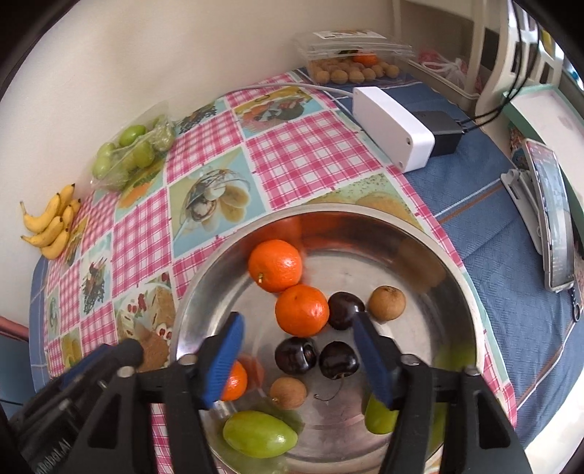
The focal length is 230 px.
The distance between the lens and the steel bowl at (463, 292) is 4.8 inches.
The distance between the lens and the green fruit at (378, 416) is 4.3 inches.
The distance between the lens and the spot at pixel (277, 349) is 5.9 inches.
